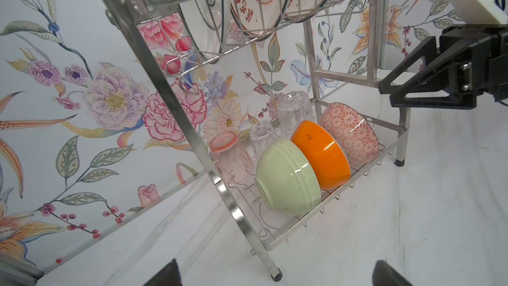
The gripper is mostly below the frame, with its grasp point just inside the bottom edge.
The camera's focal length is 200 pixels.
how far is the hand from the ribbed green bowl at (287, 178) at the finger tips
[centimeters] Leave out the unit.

16.8

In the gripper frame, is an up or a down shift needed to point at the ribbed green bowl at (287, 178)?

down

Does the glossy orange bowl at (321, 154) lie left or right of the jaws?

right

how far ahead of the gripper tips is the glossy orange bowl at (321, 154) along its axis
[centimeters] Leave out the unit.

19.1

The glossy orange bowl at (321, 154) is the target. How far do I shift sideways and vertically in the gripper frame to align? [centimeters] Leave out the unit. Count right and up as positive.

(6.7, -2.9)

